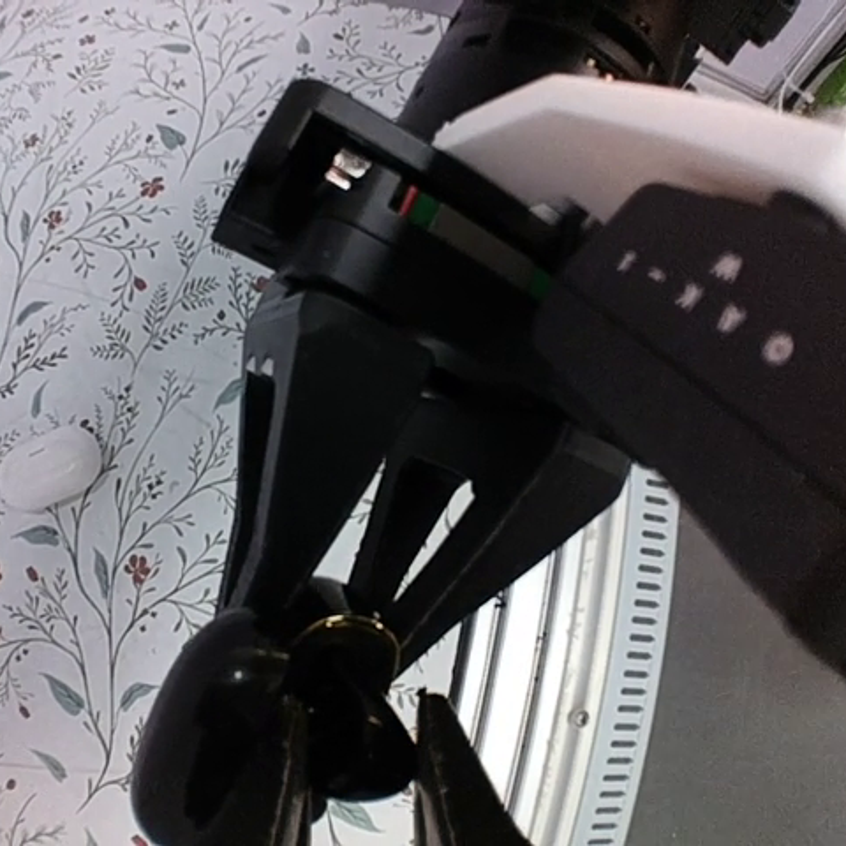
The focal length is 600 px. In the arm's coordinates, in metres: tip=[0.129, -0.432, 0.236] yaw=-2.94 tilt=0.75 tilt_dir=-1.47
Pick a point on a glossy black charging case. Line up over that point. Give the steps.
Glossy black charging case: at (210, 741)
Going straight down, the gripper lands at: (320, 636)
Offset right in the image ≈ -0.024 m
Offset up in the image ≈ -0.002 m
Image right, in the arm's axes = (cos(yaw), sin(yaw)) = (cos(-2.94), sin(-2.94)) = (-0.980, -0.200)
Image up, in the arm's axes = (-sin(yaw), cos(yaw)) = (0.200, -0.980)
Move = offset right · image right + offset up · image up = -0.024 · (-0.980, -0.200) + (-0.002) · (0.200, -0.980) = (0.023, 0.007) m
Target = tip + move = (0.129, -0.432) + (0.023, 0.007) = (0.152, -0.425) m
Distance to move = √(0.023² + 0.007²) = 0.024 m
Lined up to begin with (within 0.02 m)? 0.024 ≥ 0.02, so no
